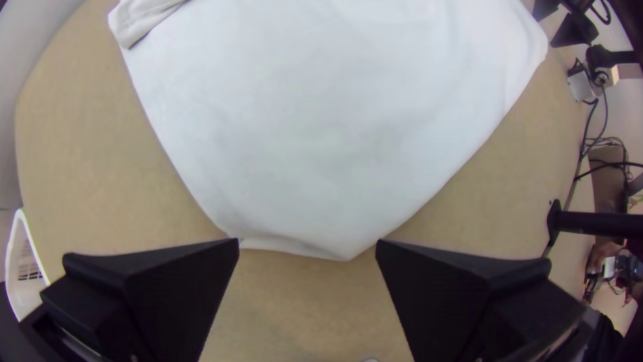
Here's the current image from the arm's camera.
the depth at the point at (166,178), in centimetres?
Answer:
15.6 cm.
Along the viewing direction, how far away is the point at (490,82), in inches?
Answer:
7.7 in.
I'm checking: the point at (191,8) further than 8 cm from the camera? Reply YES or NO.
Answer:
YES.
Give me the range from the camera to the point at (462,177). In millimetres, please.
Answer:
183 mm.
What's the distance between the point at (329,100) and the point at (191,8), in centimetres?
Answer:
17.7 cm.
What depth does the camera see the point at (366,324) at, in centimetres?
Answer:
16.8 cm.
